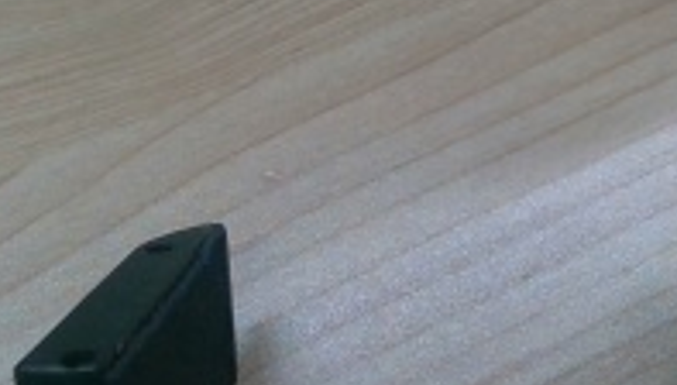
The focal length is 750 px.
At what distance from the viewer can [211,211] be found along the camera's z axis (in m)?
0.12

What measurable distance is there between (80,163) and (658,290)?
0.308ft

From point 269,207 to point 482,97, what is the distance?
0.135ft

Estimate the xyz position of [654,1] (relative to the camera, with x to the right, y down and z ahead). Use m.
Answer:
(0.060, -0.036, 0.137)

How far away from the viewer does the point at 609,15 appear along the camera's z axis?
0.14 meters

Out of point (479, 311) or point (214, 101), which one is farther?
point (214, 101)

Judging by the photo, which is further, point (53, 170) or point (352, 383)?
point (53, 170)

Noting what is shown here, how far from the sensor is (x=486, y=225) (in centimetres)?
11.4

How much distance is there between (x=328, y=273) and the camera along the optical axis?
0.11m

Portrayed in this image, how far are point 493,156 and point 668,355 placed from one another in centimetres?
4.1

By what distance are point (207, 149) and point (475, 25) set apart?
53mm

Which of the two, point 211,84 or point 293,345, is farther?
point 211,84

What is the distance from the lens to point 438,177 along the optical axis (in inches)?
4.73

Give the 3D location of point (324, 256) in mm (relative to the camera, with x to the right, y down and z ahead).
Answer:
(-2, 10, 114)

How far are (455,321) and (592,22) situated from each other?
0.214ft

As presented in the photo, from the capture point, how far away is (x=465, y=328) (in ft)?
0.35

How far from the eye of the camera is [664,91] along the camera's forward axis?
0.13 m

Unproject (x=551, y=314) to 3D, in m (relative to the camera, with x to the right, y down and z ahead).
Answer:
(0.031, 0.018, 0.106)

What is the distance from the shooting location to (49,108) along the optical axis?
133 mm

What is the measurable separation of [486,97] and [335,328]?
0.160 ft

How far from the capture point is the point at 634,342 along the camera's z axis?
0.10 meters
